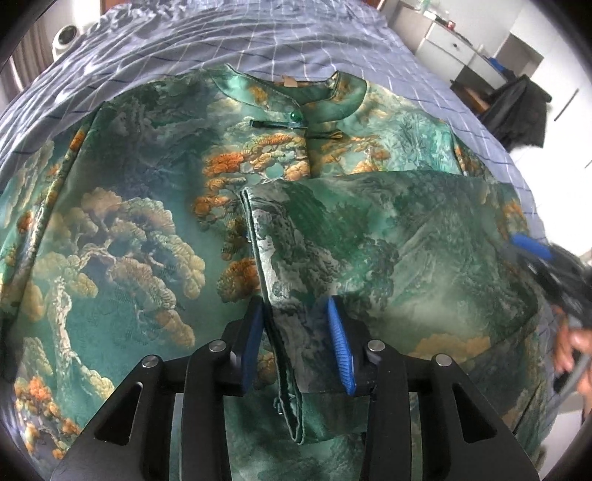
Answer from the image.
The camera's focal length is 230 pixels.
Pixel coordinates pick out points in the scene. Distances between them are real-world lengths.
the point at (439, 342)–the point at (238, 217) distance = 13.5 cm.
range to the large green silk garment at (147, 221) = 11.0 cm.
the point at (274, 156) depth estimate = 14.6 cm.
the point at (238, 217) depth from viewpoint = 12.6 cm.
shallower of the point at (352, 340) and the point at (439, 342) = The point at (352, 340).
